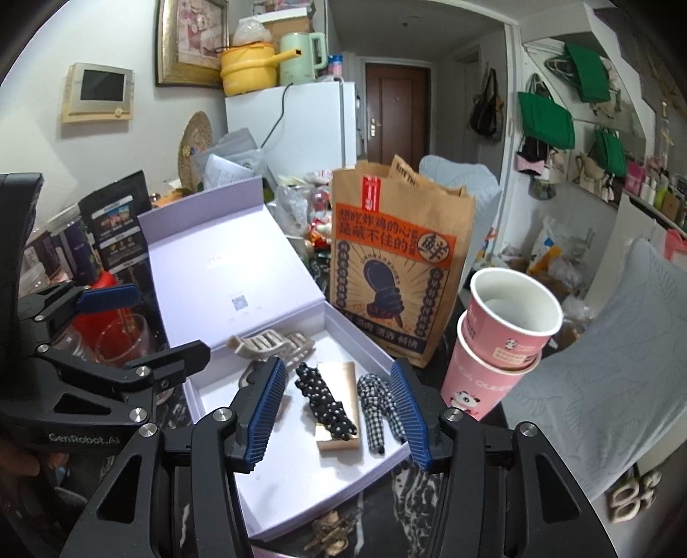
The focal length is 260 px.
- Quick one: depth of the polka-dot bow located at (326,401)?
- The range from the camera to the polka-dot bow located at (326,401) is 23.5cm.
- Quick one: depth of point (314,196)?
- The range from the camera to point (314,196) is 66.1cm.
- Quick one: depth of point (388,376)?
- The range from the camera to point (388,376) is 29.8cm.
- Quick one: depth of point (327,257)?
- The range from the camera to point (327,257) is 56.9cm.
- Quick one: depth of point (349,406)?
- The range from the camera to point (349,406) is 25.6cm.
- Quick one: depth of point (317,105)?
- The range from the camera to point (317,105) is 79.2cm.
